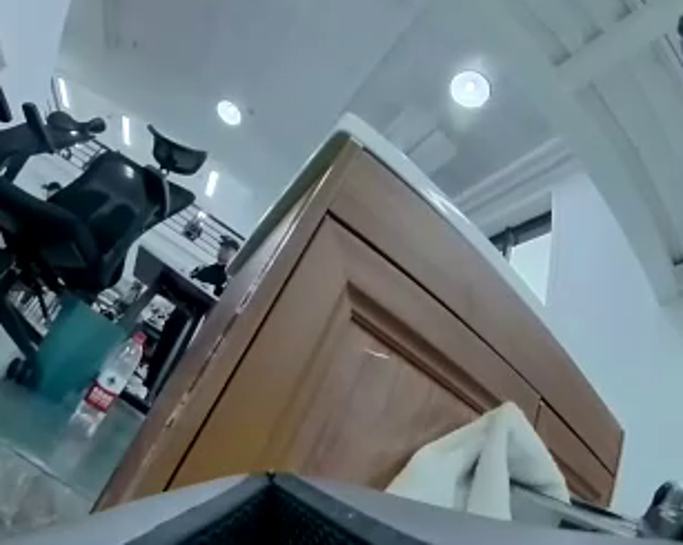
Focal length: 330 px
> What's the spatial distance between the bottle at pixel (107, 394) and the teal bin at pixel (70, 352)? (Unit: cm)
approx 17.8 centimeters
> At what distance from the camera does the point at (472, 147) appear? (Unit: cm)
Estimated at 564.6 centimeters.
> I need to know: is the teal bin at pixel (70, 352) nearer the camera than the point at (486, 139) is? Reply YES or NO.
YES
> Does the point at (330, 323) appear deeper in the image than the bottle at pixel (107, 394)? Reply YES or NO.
NO
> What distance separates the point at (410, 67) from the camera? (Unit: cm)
It's 507.4 centimeters away.
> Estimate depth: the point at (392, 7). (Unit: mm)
The point at (392, 7) sits about 4511 millimeters away.
